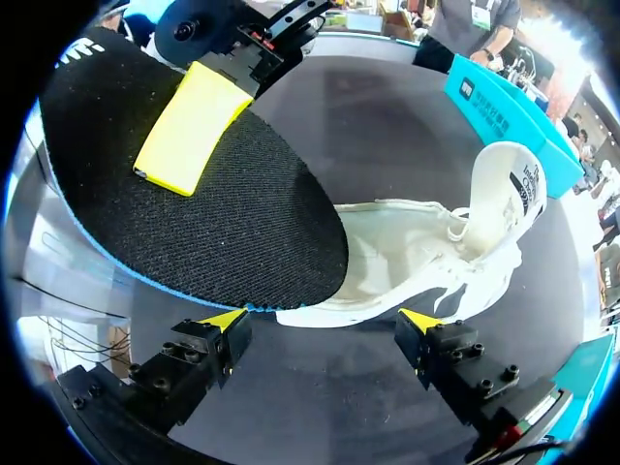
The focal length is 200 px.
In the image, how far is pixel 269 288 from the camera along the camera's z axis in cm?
6.9

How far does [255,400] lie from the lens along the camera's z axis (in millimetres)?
158

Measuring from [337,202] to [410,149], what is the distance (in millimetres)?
165

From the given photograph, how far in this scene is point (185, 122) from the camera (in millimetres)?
43

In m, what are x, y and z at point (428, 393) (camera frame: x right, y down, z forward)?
(0.117, 0.173, 0.155)

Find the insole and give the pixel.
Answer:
[247,213]

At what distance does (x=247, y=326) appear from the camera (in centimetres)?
10.1

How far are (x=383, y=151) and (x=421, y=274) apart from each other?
24.2 cm

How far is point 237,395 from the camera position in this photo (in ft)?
0.521

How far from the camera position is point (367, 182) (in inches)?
10.28

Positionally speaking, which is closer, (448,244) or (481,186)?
(481,186)

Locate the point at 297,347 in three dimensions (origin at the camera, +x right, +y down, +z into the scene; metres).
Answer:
(-0.026, 0.110, 0.184)

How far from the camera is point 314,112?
1.087ft

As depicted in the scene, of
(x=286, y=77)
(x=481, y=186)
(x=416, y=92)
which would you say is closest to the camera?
(x=481, y=186)

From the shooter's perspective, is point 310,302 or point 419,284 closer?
point 310,302

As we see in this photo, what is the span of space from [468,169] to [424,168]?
100 mm

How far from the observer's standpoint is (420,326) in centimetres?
8.0

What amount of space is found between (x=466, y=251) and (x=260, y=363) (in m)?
0.215

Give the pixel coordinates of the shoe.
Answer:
(426, 247)
